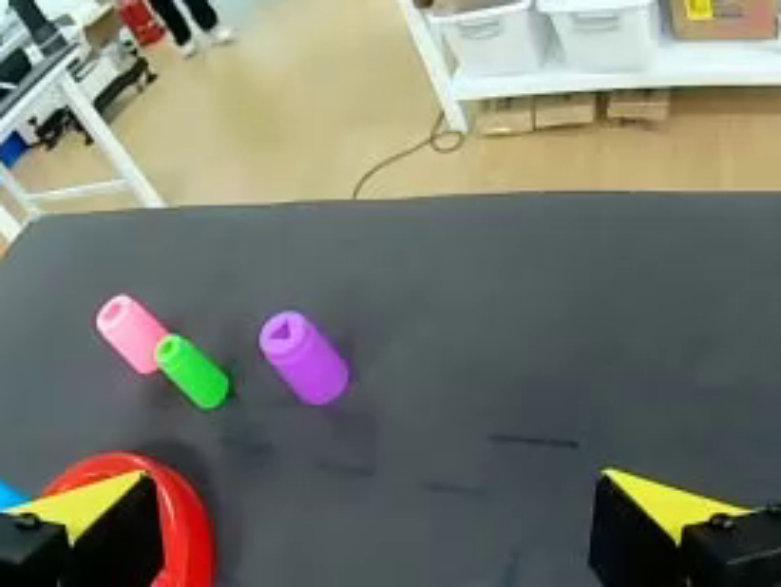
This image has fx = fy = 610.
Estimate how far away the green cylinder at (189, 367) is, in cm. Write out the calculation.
Physical span ≈ 5.7 cm
Opposite edges: (161, 339), (222, 400)
Span in the image = √((222 − 161)² + (400 − 339)²) = 86 px
Depth = focal length × physical span ÷ span in the image = 610 × 5.7 ÷ 86 = 40.4 cm
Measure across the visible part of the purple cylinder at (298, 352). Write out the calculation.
Physical span ≈ 6.0 cm
Opposite edges: (272, 321), (337, 397)
Span in the image = √((337 − 272)² + (397 − 321)²) = 100 px
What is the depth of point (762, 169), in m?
1.239
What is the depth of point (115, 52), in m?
3.448
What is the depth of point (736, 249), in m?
0.314
